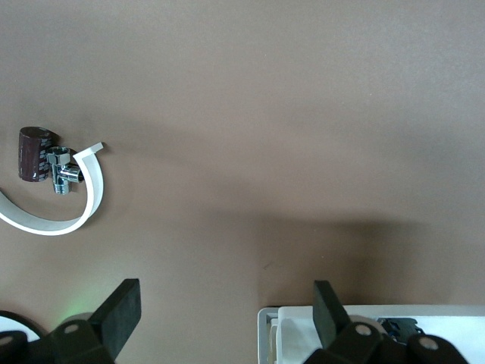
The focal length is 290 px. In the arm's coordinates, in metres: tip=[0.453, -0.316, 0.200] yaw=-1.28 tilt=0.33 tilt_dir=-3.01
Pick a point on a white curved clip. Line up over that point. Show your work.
White curved clip: at (12, 214)
Where the gripper would land: (244, 167)
Gap right in the picture ≈ -0.310 m
Gap up in the picture ≈ -0.064 m
Picture right, in the arm's axes = (cos(yaw), sin(yaw)) = (cos(-1.28), sin(-1.28)) = (0.287, -0.958)
Picture up, in the arm's axes = (-sin(yaw), cos(yaw)) = (0.958, 0.287)
Move = gap right × picture right + gap up × picture up = -0.310 × (0.287, -0.958) + (-0.064) × (0.958, 0.287) = (-0.150, 0.279) m
New position = tip + move = (0.453, -0.316) + (-0.150, 0.279) = (0.303, -0.037) m
Length of the move = √((-0.150)² + 0.279²) = 0.317 m
Lined up before moving (within 0.02 m)? 0.317 ≥ 0.02, so no
